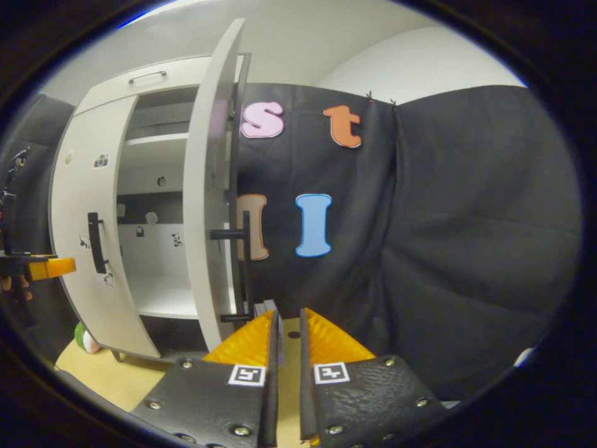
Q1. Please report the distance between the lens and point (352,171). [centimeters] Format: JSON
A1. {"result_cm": 83.0}

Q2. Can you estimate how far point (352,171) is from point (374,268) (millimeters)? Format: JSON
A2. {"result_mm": 526}

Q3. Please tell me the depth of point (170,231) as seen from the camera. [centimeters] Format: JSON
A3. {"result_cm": 54.7}

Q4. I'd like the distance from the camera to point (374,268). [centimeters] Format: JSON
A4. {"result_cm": 89.9}

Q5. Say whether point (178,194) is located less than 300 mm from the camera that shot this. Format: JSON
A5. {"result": false}

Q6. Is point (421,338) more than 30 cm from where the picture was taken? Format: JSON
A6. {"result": true}

